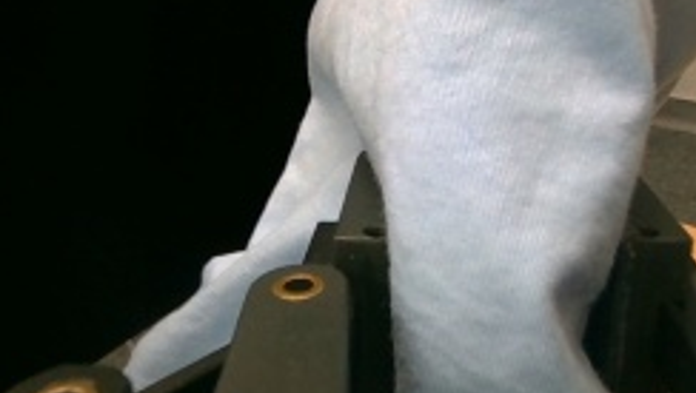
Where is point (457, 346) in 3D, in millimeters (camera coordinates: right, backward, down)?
(12, -68, 16)

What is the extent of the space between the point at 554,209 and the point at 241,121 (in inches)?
52.37

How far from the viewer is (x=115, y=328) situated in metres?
1.453

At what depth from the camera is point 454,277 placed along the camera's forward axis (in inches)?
2.67

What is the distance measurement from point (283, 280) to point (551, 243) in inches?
1.20

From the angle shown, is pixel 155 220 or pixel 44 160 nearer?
pixel 44 160

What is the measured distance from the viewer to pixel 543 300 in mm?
65

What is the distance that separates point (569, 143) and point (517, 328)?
0.068 feet

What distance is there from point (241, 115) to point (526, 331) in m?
1.328

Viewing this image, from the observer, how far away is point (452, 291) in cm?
6.8

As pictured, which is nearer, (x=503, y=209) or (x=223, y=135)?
(x=503, y=209)

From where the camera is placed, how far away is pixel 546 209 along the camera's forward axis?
6.5 cm

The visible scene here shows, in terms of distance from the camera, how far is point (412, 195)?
0.070 m

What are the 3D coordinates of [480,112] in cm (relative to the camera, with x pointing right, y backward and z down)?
(1.5, -6.6, -0.9)

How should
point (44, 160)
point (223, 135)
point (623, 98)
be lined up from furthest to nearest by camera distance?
point (223, 135) > point (44, 160) > point (623, 98)

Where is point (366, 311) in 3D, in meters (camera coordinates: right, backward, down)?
(0.003, -0.078, 0.014)

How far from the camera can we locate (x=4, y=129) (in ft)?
3.731

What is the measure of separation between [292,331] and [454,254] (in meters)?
0.019

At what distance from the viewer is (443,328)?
0.069 meters

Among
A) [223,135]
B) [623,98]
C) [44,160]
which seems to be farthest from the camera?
[223,135]

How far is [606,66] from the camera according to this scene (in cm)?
6.4

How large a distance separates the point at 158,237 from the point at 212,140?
0.245 metres
